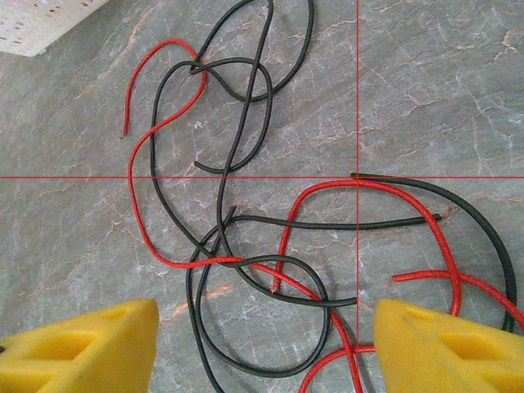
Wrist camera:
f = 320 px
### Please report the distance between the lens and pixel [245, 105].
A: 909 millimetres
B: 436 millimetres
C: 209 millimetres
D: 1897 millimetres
C

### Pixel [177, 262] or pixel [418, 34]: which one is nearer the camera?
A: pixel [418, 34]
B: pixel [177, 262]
A

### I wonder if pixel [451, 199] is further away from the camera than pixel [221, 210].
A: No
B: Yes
A

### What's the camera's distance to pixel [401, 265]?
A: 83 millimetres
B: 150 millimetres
B

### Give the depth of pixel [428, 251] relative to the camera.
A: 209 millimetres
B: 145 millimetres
B

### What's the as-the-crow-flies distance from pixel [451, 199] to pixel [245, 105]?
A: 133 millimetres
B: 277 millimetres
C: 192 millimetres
A

